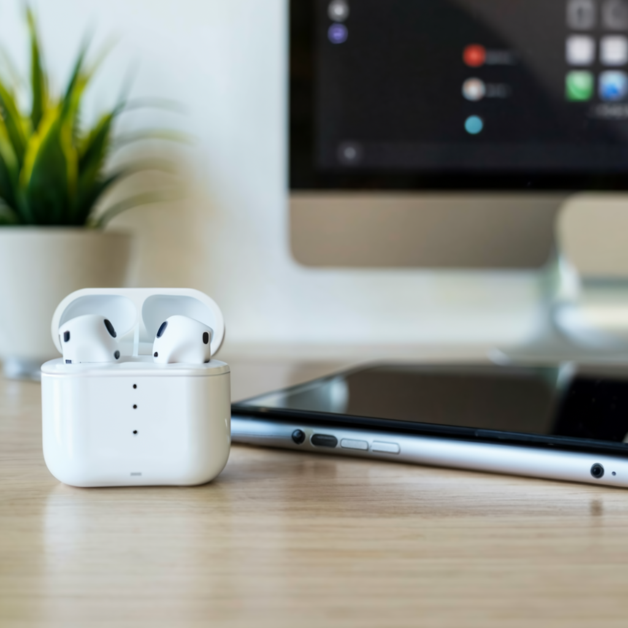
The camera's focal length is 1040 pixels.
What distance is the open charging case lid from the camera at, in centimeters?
31.0
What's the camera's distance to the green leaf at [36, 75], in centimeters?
55.7
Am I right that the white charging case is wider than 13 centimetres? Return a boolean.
False
